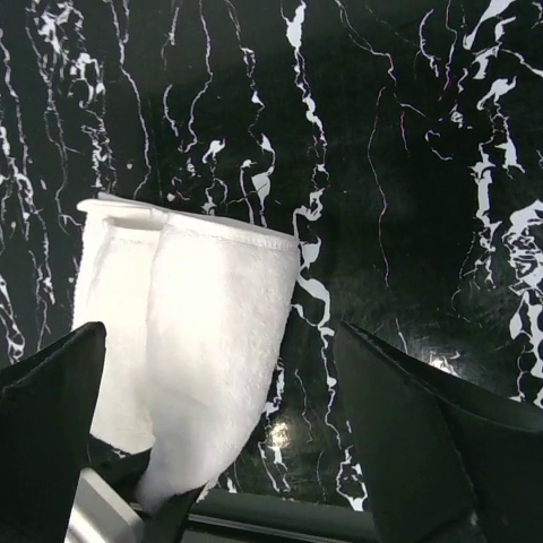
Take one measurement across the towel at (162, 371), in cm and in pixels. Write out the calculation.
Actual size ≈ 19.7 cm
Edges: (137, 498), (193, 215)
Size in the image = √((193 - 137)² + (498 - 215)²) = 288 px
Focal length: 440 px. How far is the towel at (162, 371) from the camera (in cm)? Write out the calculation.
Distance from the camera = focal length · actual size / size in the image = 440 · 19.7 / 288 = 30.1 cm
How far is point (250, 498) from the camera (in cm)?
37.4
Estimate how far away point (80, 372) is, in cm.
12.6
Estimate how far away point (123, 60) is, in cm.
36.8
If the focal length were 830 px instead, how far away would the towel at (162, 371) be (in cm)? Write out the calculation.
Distance from the camera = focal length · actual size / size in the image = 830 · 19.7 / 288 = 56.8 cm
